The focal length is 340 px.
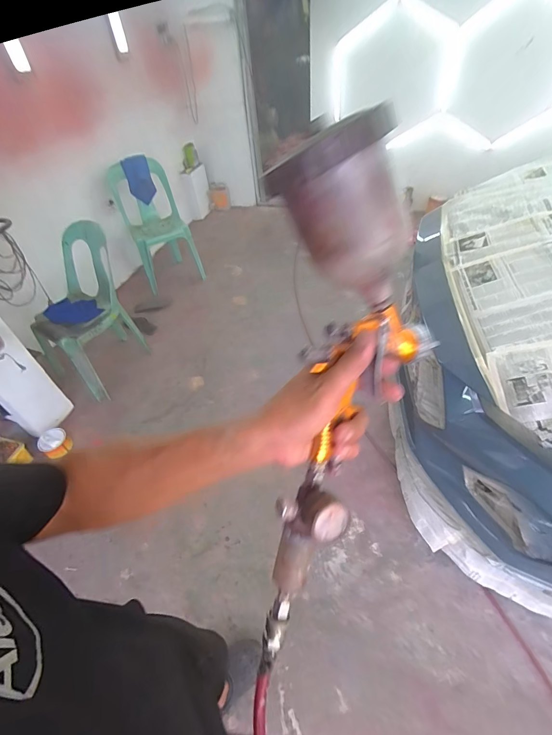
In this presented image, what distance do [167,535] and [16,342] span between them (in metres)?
1.118

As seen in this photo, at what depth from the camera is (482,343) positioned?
96.4 cm

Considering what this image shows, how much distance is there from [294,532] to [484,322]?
3.099ft

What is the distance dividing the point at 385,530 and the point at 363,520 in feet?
0.284

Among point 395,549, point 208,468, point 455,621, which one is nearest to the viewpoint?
point 208,468

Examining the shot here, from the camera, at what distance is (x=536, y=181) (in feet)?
4.699

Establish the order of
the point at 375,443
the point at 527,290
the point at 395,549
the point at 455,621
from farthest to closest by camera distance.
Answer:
the point at 375,443, the point at 395,549, the point at 455,621, the point at 527,290

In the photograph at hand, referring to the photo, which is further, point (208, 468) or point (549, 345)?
point (549, 345)

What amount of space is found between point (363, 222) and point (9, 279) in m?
2.762

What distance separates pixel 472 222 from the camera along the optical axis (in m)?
1.347

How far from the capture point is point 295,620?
1114 millimetres

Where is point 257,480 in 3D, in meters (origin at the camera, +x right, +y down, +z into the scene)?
(-0.082, 0.497, 1.512)

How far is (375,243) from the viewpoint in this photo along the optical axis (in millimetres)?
266

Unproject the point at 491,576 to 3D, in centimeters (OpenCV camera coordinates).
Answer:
(68.7, 66.8, 109.5)

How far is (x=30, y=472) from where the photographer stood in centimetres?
32.9

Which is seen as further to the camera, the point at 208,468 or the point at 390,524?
the point at 390,524

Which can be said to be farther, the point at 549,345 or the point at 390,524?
the point at 390,524

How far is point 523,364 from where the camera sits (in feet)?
2.843

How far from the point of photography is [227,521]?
4.542ft

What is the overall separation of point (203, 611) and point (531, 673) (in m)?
1.032

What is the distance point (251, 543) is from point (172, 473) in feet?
3.808

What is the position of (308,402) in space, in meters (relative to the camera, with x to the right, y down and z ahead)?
(0.028, 0.030, 0.292)

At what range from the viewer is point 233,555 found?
4.321 ft
